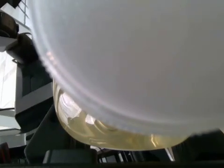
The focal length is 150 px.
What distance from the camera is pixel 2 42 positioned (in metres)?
0.414

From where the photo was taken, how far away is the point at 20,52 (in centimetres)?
45.7

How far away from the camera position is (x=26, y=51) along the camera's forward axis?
0.467 m

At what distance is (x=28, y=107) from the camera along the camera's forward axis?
1.406 ft

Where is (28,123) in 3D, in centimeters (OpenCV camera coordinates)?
(-24.6, 11.5, 43.3)

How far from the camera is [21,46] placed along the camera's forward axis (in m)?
0.452

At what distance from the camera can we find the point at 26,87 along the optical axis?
1.516 feet

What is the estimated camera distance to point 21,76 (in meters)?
0.482

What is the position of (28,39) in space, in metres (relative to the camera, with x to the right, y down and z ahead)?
(-0.270, -0.144, 0.474)

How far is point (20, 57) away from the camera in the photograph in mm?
467

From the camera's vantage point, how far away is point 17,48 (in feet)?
1.472
